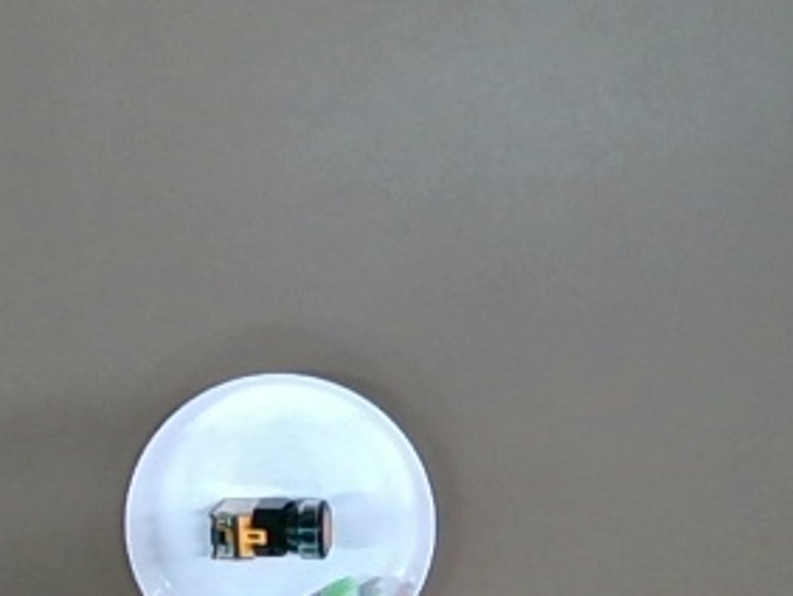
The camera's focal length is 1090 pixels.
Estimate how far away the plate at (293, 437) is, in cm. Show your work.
Actual span ≈ 18.4 cm
Edges: (125, 525), (434, 525)
Span in pixels = 434 - 125 = 309 px
Distance = focal length * actual span / span in pixels = 1090 * 18.4 / 309 = 64.9 cm
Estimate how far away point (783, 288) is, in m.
0.647
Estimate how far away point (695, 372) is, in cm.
65.2
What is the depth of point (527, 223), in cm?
64.3
